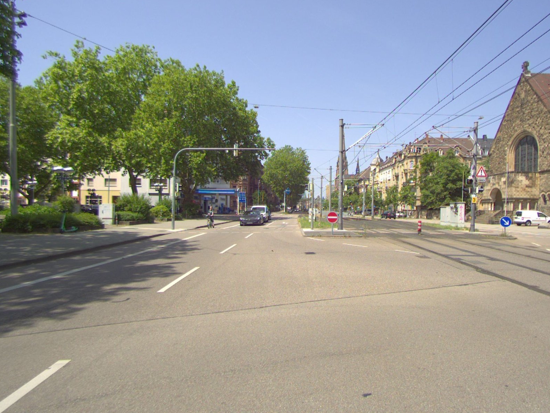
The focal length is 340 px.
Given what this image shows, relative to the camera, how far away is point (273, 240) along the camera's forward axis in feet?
51.4

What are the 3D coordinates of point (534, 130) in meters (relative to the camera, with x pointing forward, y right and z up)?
(44.23, 35.03, 9.84)

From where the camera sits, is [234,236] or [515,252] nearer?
[515,252]

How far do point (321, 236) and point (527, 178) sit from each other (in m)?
41.8

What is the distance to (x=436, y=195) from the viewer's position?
194 feet

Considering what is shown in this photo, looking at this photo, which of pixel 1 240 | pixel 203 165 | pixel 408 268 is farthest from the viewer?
pixel 203 165

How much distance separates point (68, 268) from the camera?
30.0ft

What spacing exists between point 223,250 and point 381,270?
6.17 meters

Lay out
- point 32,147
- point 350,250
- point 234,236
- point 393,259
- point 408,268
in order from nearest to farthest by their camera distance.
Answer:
1. point 408,268
2. point 393,259
3. point 350,250
4. point 234,236
5. point 32,147

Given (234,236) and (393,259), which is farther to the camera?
(234,236)

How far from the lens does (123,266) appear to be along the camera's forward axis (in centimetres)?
941

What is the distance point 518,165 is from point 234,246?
51.6 metres

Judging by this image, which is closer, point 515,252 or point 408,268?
point 408,268

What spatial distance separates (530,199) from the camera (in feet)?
145

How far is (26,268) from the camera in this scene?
932 cm

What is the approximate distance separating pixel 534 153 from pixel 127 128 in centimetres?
5468

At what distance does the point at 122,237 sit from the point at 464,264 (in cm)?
1429

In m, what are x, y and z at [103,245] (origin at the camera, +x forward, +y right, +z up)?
(14.56, -7.06, -1.56)

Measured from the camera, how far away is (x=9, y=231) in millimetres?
17939

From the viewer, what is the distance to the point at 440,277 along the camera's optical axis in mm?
7326

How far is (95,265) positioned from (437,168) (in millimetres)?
62922

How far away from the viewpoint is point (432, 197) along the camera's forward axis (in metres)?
60.8

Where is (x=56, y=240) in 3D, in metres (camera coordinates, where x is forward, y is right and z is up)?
(14.40, -8.84, -1.32)
